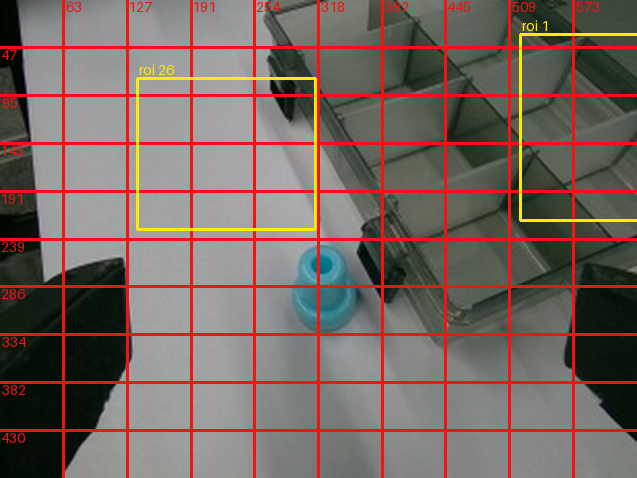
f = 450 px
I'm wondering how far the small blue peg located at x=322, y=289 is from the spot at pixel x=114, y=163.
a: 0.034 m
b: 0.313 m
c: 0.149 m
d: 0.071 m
c
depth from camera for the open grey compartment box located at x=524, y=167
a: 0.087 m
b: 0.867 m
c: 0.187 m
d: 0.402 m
c
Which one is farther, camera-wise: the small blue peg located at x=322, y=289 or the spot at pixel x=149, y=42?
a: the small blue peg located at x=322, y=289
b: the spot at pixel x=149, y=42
b
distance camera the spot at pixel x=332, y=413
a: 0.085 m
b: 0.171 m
b
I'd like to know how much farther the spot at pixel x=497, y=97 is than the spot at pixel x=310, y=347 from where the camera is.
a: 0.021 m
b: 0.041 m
b
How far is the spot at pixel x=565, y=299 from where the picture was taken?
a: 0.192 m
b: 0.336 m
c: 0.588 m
a
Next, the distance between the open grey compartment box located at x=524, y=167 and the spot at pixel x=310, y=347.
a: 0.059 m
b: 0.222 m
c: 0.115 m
c
